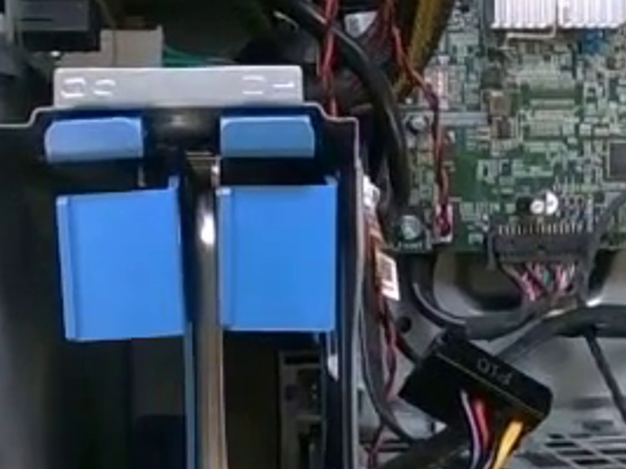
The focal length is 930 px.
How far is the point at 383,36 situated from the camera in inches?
9.77

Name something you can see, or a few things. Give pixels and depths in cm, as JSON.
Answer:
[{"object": "disk", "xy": [207, 418], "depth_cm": 17.2}]

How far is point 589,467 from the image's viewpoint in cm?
26.3

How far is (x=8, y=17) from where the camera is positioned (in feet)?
0.579

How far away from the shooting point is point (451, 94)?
31.0cm

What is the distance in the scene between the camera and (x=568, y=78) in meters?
0.314

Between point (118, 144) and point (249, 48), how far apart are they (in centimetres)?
13.9

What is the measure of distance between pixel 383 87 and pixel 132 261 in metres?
0.090

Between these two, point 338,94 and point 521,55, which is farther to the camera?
point 521,55

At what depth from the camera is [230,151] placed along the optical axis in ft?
0.538

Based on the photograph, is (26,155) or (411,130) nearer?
(26,155)

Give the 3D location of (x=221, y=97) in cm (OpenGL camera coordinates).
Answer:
(-1.6, 2.4, -16.7)

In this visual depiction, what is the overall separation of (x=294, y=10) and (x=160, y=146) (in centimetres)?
6.9

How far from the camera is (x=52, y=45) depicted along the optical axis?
0.186 m

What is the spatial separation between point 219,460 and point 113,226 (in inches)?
1.90

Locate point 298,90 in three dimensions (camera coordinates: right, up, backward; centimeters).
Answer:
(-0.3, 2.5, -16.8)

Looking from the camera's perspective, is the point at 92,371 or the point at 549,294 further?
the point at 549,294

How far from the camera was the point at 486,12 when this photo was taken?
31.0 centimetres
